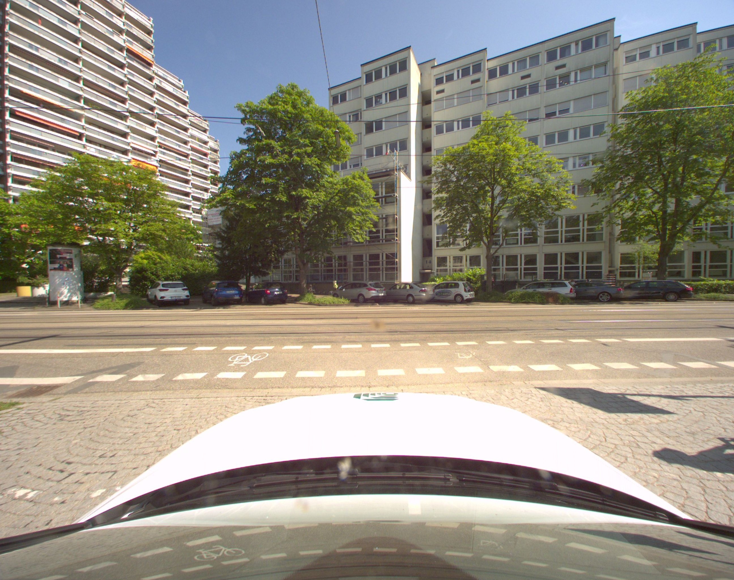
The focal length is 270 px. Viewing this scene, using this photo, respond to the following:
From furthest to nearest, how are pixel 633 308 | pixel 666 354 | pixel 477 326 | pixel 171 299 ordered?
1. pixel 171 299
2. pixel 633 308
3. pixel 477 326
4. pixel 666 354

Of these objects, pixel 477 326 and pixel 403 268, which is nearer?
pixel 477 326

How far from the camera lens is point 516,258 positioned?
113ft

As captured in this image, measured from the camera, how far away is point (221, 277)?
2428cm

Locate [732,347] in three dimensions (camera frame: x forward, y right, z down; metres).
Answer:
(6.09, 7.99, 1.29)

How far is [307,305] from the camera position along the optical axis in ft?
56.0

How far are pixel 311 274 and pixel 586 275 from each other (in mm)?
28278

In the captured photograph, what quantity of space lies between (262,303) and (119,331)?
9.05 metres

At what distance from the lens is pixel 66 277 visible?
1847 centimetres

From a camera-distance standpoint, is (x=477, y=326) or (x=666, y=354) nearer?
(x=666, y=354)

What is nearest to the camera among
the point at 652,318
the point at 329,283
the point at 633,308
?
the point at 652,318

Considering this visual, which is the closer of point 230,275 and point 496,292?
point 496,292

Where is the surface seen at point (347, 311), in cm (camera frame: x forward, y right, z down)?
(1378, -122, 114)

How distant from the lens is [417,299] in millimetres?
18018

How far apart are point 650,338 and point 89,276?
35282mm

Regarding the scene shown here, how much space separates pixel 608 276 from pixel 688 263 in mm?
8366

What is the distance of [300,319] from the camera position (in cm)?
1073

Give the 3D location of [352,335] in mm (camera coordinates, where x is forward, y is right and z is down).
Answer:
(7747, -550, 1302)

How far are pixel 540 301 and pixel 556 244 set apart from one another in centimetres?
1504

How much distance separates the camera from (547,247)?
28599 millimetres

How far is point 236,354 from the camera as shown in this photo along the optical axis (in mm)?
6064

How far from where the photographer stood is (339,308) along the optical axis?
1574 cm

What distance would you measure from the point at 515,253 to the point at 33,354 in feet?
110
